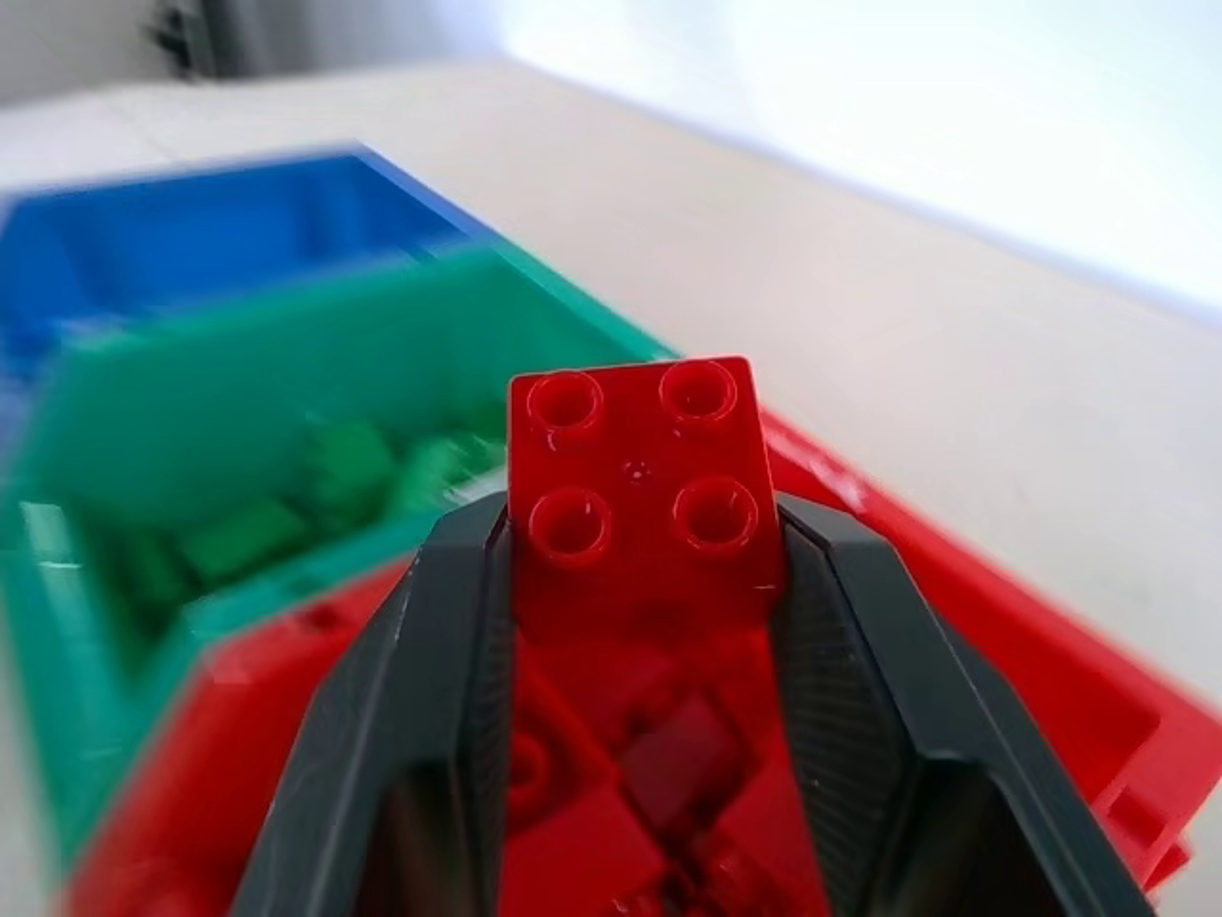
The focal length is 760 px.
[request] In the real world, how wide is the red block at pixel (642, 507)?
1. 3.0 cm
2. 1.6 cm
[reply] 1
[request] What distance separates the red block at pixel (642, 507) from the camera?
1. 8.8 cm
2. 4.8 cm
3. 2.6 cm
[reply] 1
